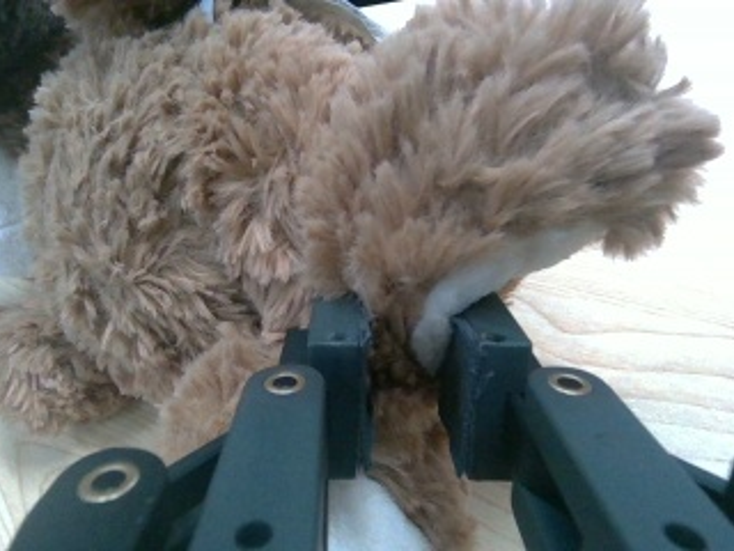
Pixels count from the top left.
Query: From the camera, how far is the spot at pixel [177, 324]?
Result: I'd say 13.3 cm.
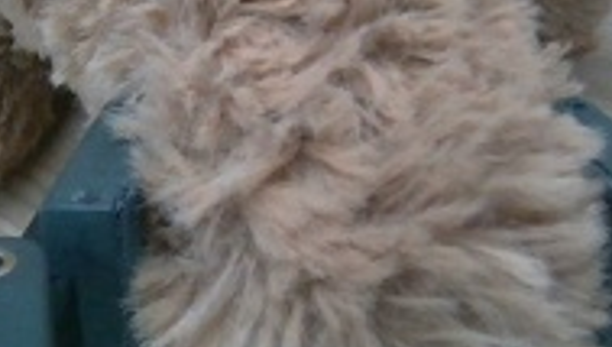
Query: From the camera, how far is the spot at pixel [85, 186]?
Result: I'd say 7.5 cm.
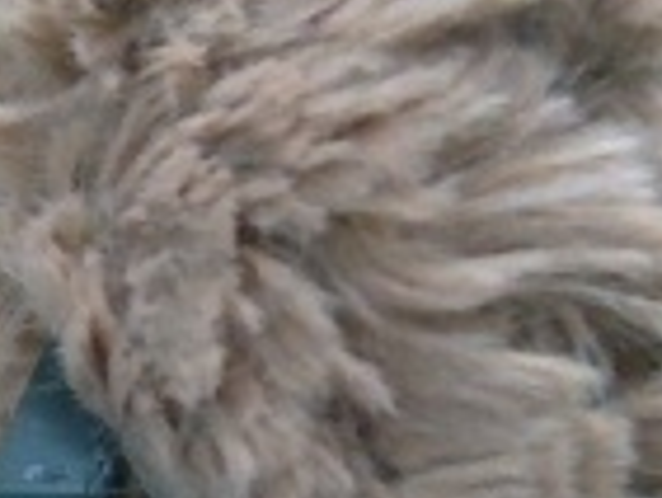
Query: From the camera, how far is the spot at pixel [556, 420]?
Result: I'd say 6.6 cm.
